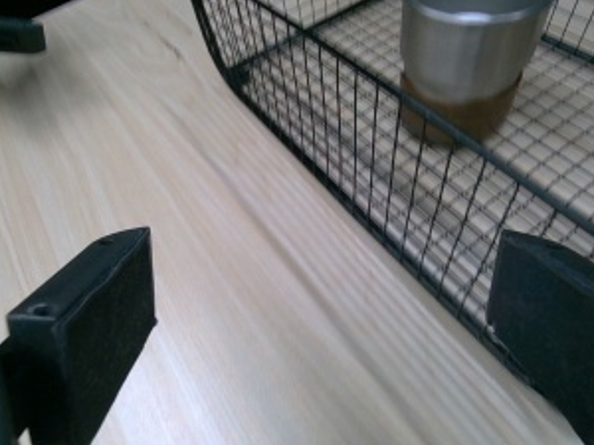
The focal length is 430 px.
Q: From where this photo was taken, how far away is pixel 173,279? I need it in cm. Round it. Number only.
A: 25
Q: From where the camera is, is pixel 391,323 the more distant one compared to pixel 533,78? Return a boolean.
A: False
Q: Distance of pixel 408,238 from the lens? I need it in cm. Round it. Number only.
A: 24
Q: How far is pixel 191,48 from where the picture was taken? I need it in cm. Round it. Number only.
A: 38
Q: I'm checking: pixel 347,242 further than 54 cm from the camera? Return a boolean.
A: False
